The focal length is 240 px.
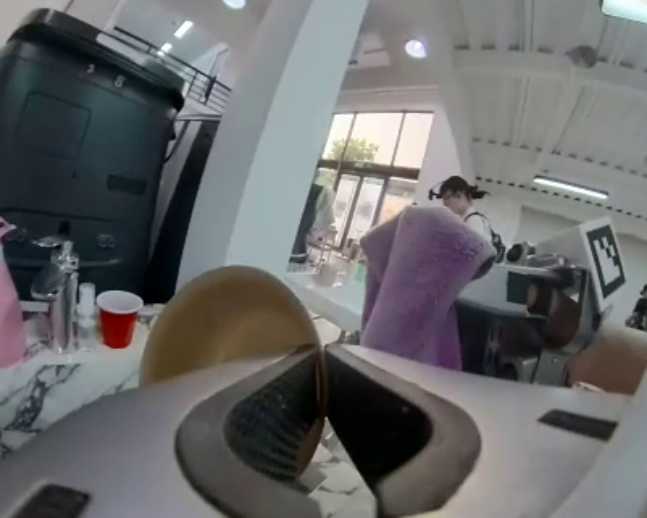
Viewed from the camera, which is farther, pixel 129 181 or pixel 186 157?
pixel 186 157

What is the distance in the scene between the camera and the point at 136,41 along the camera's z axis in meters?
2.966

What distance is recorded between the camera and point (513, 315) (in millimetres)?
135

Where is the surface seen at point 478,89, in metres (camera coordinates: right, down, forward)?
(1.672, -1.750, 1.970)

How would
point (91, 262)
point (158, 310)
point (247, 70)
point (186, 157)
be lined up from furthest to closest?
point (186, 157) > point (247, 70) > point (91, 262) > point (158, 310)

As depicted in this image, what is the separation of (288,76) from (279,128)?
125mm

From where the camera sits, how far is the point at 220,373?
81 millimetres

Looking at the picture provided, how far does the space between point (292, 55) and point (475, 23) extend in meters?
1.978

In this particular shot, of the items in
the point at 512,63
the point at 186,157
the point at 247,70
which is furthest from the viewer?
the point at 512,63

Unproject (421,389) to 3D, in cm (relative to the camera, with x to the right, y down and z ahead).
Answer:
(3.0, 4.1, 7.0)

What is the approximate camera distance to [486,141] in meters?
2.965

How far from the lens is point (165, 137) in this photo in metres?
0.585

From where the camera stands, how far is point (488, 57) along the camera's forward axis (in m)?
1.422

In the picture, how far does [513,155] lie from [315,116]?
3.884 metres

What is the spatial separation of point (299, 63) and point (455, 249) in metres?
0.590

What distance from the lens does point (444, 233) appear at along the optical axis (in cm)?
12.5

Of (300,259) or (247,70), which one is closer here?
(247,70)

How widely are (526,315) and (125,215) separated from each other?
79.0cm

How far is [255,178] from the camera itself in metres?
0.505

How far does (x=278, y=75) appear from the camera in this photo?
45.9 cm

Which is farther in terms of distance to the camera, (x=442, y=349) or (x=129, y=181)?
(x=129, y=181)

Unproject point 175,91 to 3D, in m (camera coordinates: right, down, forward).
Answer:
(-0.399, -0.438, 0.496)

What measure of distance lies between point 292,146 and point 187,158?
549 mm
